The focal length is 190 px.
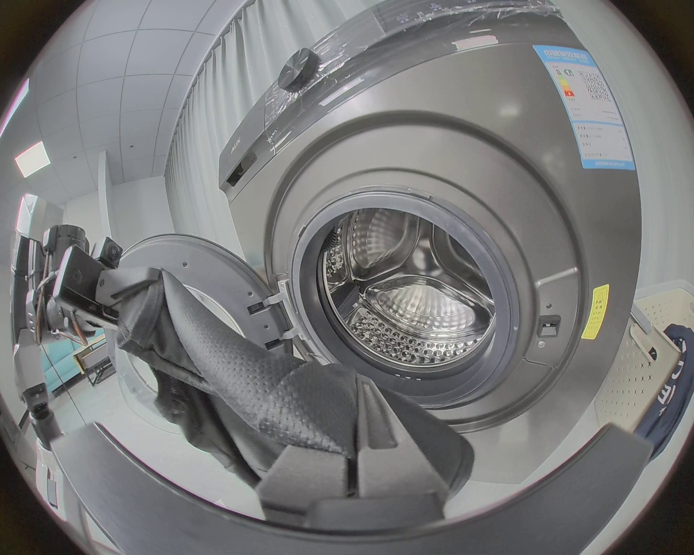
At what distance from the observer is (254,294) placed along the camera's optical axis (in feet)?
1.019

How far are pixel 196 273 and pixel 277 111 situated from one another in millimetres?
288

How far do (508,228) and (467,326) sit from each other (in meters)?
0.417

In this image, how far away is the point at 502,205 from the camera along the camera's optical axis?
0.122 m

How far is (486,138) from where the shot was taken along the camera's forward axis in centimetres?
10.5

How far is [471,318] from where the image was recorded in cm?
44.8

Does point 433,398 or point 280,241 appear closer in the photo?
point 433,398

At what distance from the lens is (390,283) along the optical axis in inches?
21.80

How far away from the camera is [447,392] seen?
0.217 m

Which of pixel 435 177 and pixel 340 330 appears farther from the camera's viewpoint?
pixel 340 330

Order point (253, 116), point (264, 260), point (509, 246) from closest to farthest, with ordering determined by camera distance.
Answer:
1. point (509, 246)
2. point (253, 116)
3. point (264, 260)

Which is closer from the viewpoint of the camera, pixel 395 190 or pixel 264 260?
pixel 395 190

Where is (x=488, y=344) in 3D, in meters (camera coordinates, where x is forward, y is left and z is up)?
(0.214, -0.194, -0.094)

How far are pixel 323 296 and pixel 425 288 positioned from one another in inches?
11.19

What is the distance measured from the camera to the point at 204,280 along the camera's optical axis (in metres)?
0.279

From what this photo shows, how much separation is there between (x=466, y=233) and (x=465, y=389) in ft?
0.645

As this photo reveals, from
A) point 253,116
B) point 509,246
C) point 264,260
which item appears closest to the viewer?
point 509,246

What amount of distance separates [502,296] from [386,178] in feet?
0.524

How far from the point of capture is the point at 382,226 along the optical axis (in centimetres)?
51.5

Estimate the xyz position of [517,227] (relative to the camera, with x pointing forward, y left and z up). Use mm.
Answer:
(122, -143, 42)

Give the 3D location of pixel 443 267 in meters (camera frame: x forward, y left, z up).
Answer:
(0.443, -0.241, 0.025)

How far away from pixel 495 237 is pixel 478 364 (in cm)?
17.2

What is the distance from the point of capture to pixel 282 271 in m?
0.339
